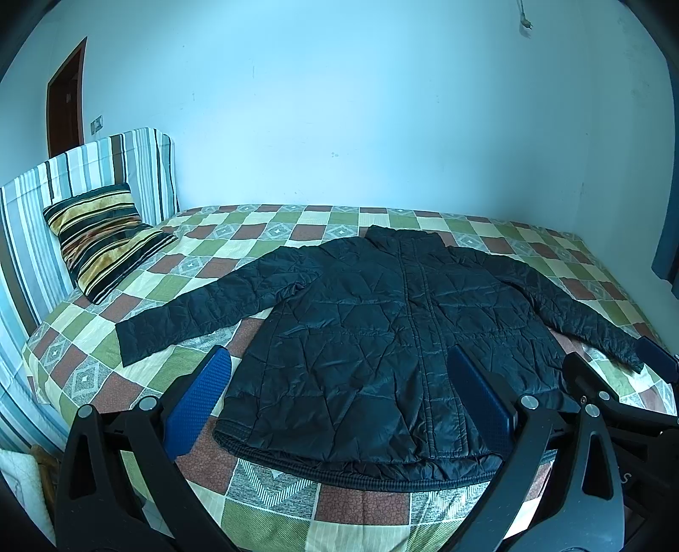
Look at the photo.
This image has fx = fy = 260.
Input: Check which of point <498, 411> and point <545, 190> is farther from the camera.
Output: Point <545, 190> is deeper.
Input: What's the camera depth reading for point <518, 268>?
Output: Around 52.2 cm.
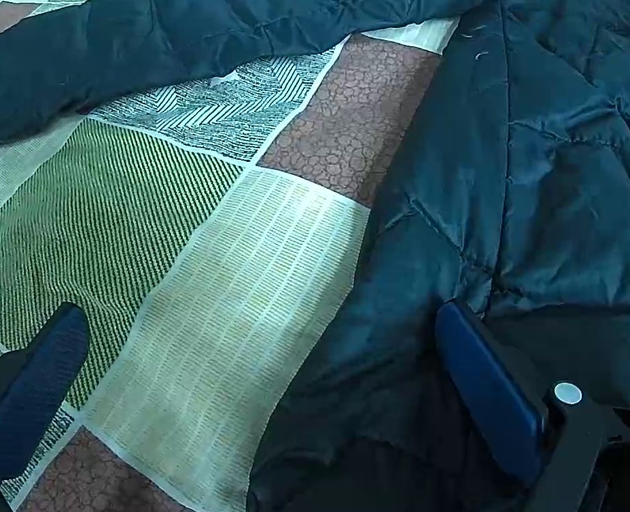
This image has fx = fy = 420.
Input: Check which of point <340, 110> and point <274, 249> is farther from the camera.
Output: Point <340, 110> is deeper.
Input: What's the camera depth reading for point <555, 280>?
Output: Around 10.4 cm.
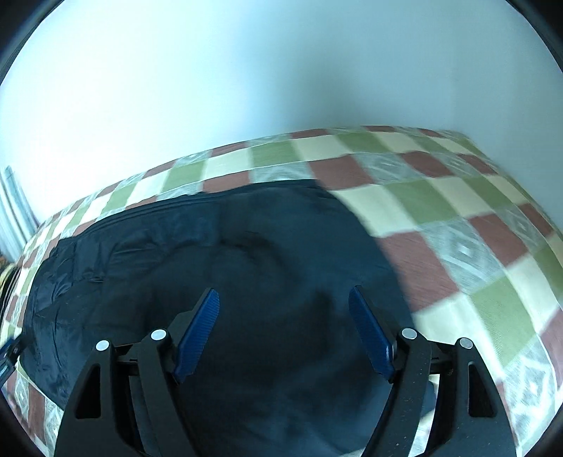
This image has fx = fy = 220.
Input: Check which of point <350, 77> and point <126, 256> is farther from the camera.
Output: Point <350, 77> is deeper.
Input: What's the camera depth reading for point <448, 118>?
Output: Around 49.9 cm.
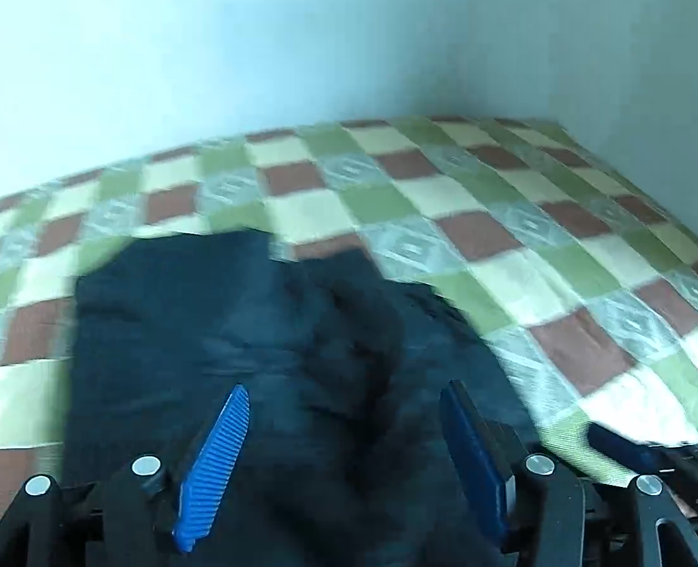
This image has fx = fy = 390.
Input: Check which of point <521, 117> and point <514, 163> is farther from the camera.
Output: Point <521, 117> is deeper.
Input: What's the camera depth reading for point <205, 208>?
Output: Around 54.4 cm.
